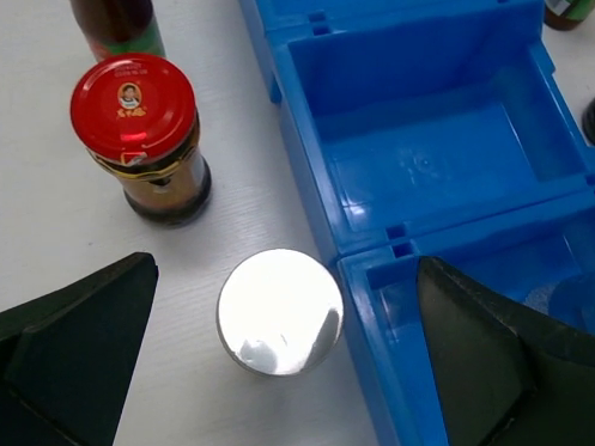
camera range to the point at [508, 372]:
3 inches
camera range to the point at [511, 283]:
15 inches
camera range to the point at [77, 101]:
10 inches
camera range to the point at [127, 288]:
5 inches
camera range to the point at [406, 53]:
14 inches
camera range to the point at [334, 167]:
16 inches
